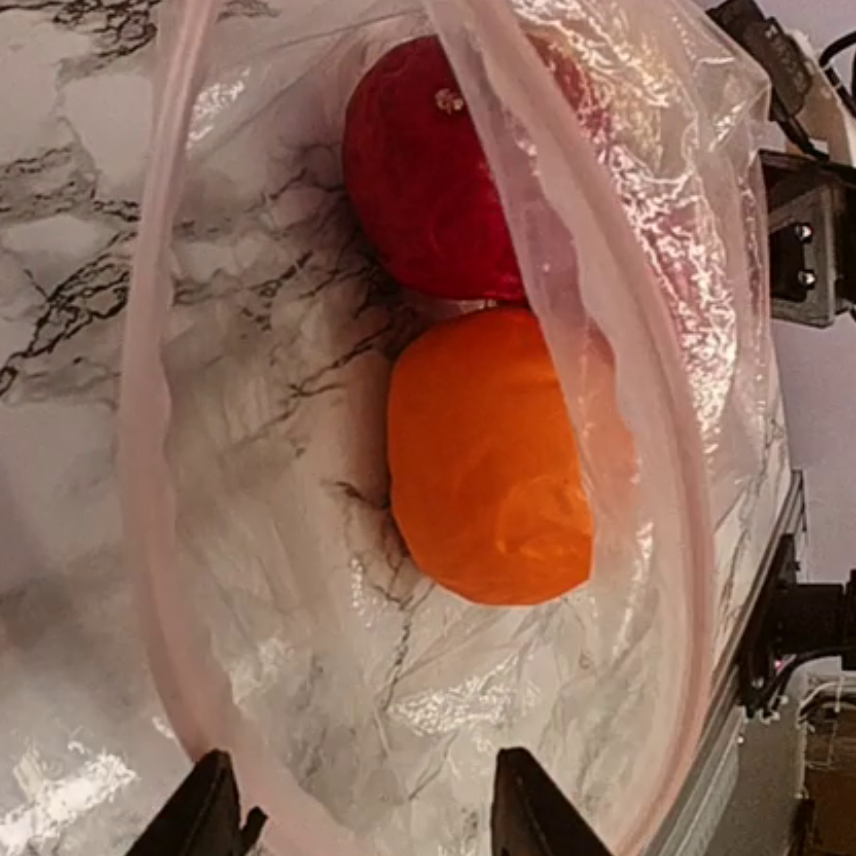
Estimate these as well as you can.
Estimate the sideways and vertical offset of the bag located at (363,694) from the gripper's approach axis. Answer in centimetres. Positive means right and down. [-0.1, 5.3]
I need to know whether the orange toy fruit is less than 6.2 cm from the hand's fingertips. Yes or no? no
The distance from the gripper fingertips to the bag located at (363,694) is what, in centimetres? 8.5
